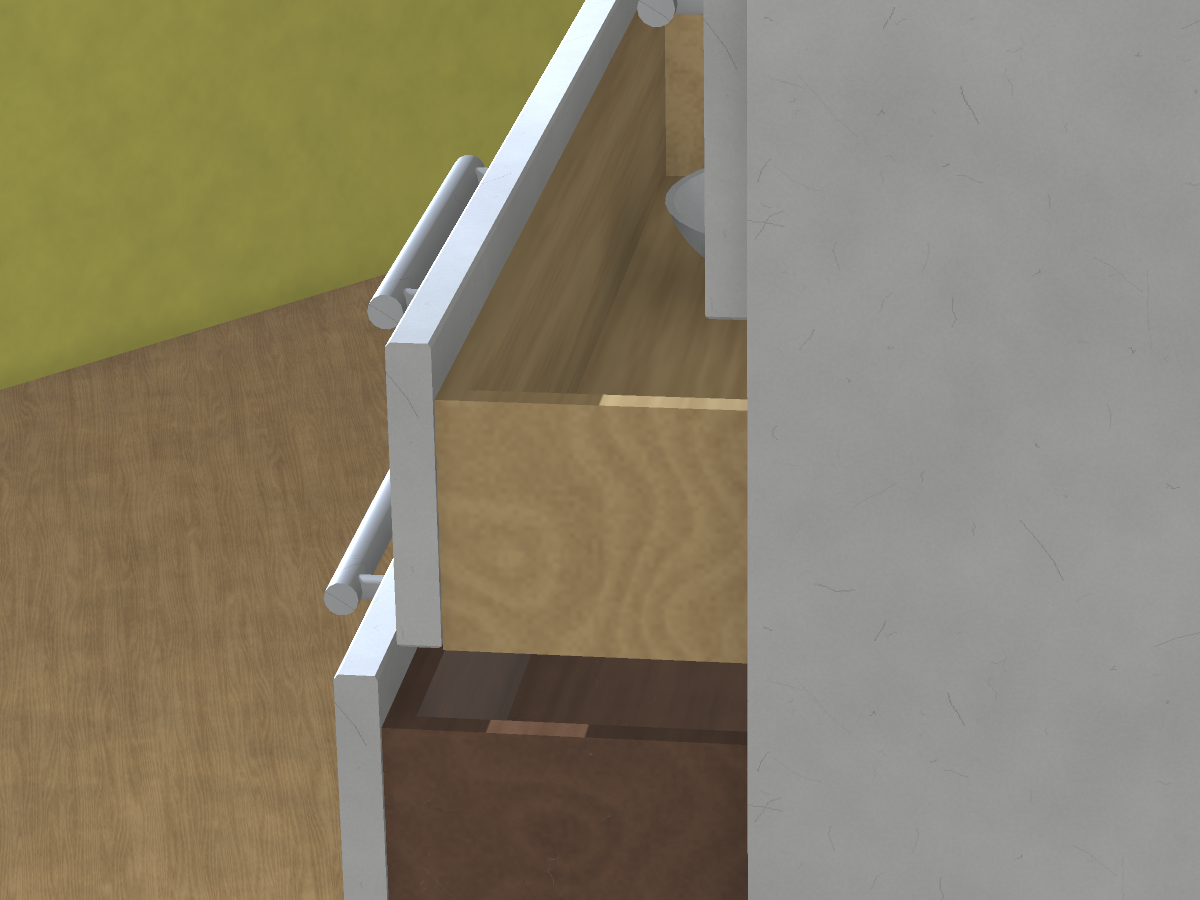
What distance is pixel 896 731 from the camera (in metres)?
0.913

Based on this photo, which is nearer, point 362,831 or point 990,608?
point 990,608

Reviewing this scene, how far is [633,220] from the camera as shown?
1231mm

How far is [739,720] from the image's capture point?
110.1cm

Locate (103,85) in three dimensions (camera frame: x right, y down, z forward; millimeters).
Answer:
(-587, -431, 4171)

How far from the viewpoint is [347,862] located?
3.149ft

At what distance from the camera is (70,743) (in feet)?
10.795

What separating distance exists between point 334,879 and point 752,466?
2.190 metres

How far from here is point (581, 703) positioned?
1115 mm

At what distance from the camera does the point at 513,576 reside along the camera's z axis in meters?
0.924

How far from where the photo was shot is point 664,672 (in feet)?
3.725

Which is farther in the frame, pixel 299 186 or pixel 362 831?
pixel 299 186

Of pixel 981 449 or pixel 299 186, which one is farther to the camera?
pixel 299 186

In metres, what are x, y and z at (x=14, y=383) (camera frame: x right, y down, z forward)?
(-0.695, -0.079, 4.192)

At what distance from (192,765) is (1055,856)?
238.3 cm

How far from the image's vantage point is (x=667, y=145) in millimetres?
1316

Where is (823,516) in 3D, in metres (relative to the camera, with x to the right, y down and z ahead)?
(0.057, 0.017, 0.894)

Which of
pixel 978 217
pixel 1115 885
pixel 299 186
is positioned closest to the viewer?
pixel 978 217

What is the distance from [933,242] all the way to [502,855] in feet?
0.702

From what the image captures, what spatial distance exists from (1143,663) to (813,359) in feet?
0.380

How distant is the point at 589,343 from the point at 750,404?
9.90 inches

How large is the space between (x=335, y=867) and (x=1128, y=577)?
2221 millimetres

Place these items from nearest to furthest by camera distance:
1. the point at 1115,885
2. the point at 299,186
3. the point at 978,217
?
the point at 978,217
the point at 1115,885
the point at 299,186
